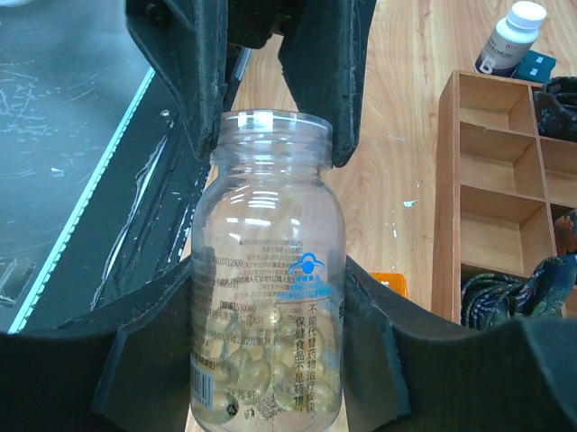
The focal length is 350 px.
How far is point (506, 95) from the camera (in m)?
0.42
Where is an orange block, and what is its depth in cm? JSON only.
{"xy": [395, 281], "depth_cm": 31.6}
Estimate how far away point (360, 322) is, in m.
0.09
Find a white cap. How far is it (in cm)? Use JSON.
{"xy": [526, 15], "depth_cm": 41.1}
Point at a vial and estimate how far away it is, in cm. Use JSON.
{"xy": [514, 35], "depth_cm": 42.5}
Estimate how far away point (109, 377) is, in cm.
6.4
